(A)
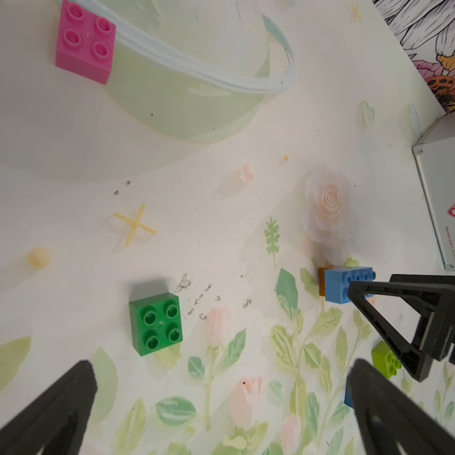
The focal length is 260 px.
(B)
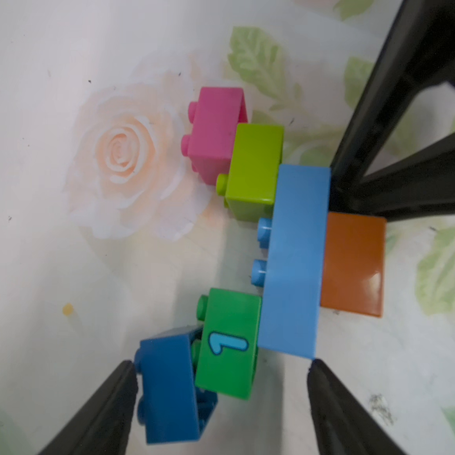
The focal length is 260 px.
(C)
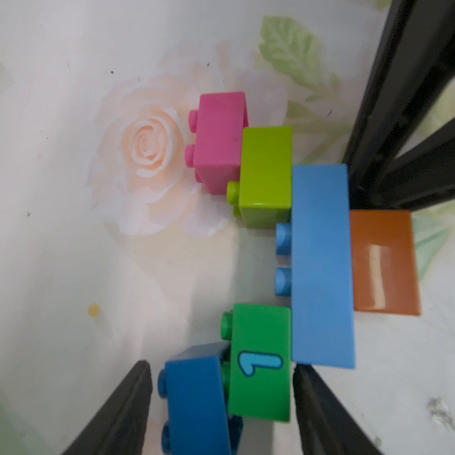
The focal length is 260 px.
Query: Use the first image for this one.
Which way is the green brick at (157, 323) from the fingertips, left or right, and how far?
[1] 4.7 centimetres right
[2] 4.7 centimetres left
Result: 2
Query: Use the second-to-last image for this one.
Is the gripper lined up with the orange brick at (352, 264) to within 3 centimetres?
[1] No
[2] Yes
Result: 1
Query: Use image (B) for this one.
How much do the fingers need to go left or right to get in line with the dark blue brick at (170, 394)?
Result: 2.0 centimetres left.
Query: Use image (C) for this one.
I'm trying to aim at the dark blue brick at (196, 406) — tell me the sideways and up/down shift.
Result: 0.9 centimetres left, 0.2 centimetres down.
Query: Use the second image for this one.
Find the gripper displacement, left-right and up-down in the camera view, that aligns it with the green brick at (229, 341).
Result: 0.1 centimetres right, 1.2 centimetres up.
